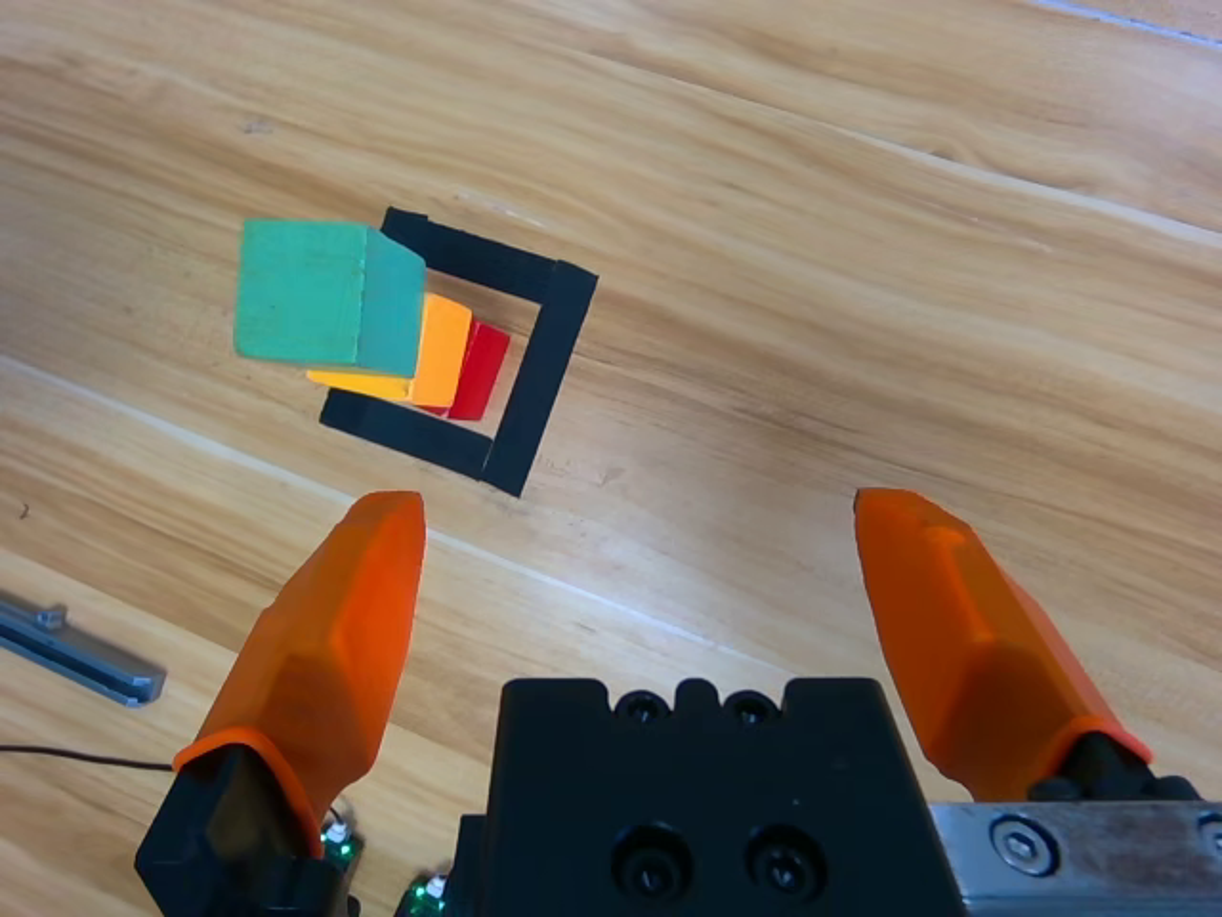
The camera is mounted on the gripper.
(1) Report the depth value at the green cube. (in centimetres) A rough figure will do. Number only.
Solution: 21
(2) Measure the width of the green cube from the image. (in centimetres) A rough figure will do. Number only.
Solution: 5
